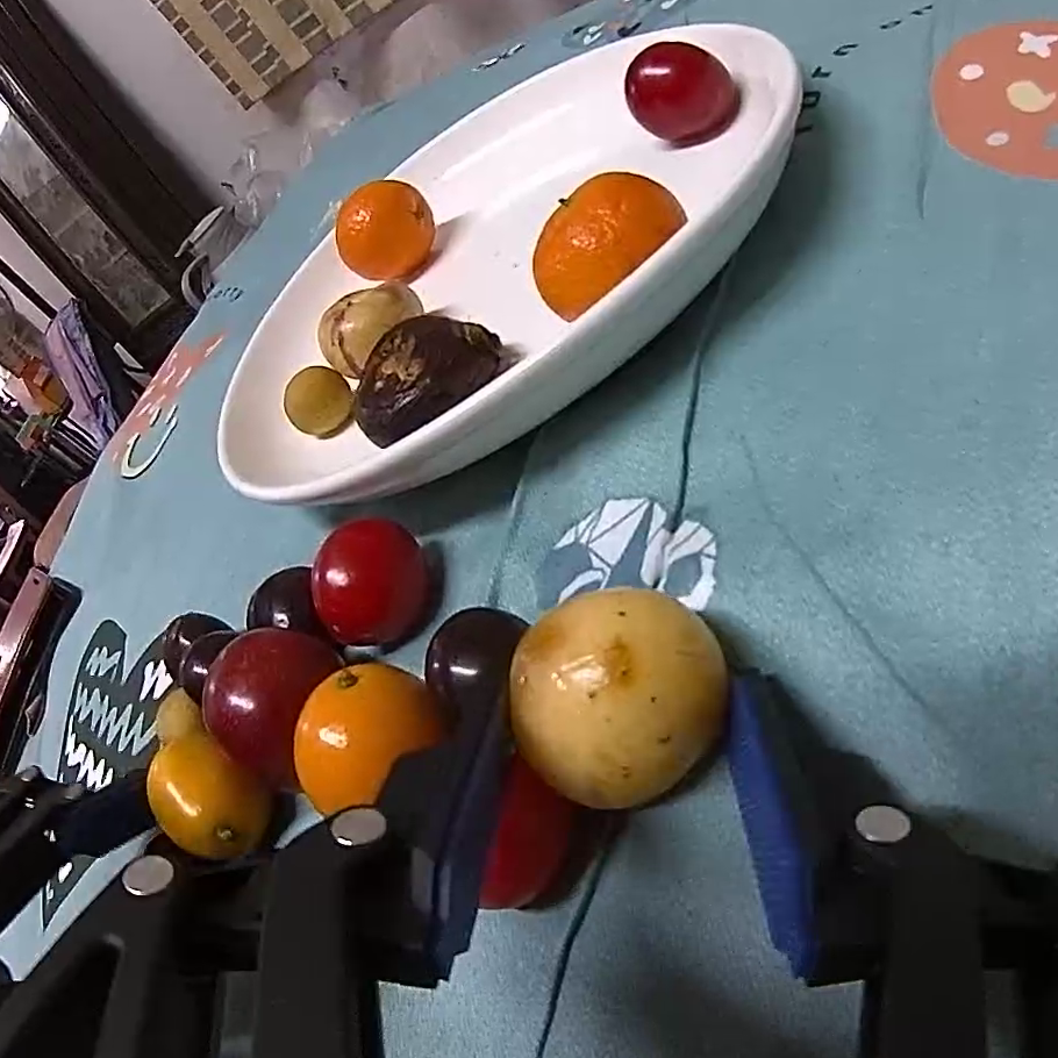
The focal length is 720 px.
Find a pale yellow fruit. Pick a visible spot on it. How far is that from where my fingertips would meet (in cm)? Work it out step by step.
Where the fingertips would meet: pixel (626, 707), depth ≈ 12.9 cm
Pale yellow fruit: pixel (620, 677), depth ≈ 10.3 cm
Ahead = object depth - fingertip depth = 10.3 - 12.9 = -2.6 cm
Right of the fingertips ≈ -0.1 cm
Down from the fingertips ≈ -1.2 cm
Distance = √(ahead² + right² + down²) = √((-2.6)² + (-0.1)² + (-1.2)²) = 2.9 cm
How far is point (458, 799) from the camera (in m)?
0.08
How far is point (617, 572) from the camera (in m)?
0.15
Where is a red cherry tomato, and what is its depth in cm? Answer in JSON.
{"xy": [369, 566], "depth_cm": 16.9}
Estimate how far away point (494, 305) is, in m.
0.25
